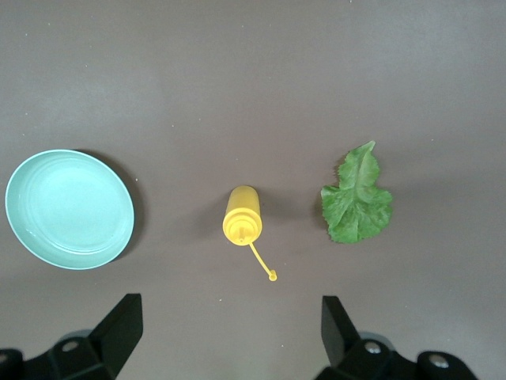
The lateral correction needed for the leaf at (357, 210) is to the right.
Moving straight along its axis, the tool tip reaches the level of the mint-green plate at (69, 207) after thirty-four centimetres.
Seen from the wrist camera, the mint-green plate at (69, 207) is offset from the fingertips by twenty-nine centimetres left.
The leaf at (357, 210) lies ahead of the gripper tips, along the gripper axis, by thirty-four centimetres.
The estimated depth of the yellow squeeze bottle at (243, 221) from the camera is thirty-five centimetres.
